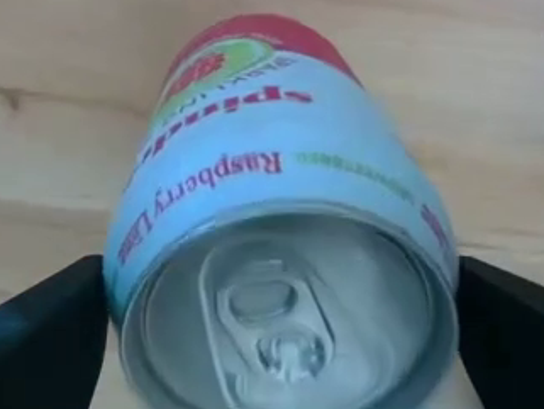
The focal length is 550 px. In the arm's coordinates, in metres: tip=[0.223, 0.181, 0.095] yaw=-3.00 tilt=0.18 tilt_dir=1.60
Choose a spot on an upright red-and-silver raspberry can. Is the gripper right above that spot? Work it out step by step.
Upright red-and-silver raspberry can: pixel (280, 289)
Spot straight below the gripper: (292, 287)
Error right in the picture: about -0.004 m
Error up in the picture: about 0.010 m
Picture right, in the arm's axes = (cos(yaw), sin(yaw)) = (cos(-3.00), sin(-3.00)) = (-0.990, -0.141)
Picture up, in the arm's axes = (-sin(yaw), cos(yaw)) = (0.141, -0.990)
Move = error right * picture right + error up * picture up = -0.004 * (-0.990, -0.141) + 0.010 * (0.141, -0.990) = (0.005, -0.009) m
New position = tip + move = (0.223, 0.181) + (0.005, -0.009) = (0.228, 0.172) m
Length of the move = sqrt(0.005^2 + (-0.009)^2) = 0.010 m
Lined up (within 0.02 m)? 0.010 < 0.02, so yes
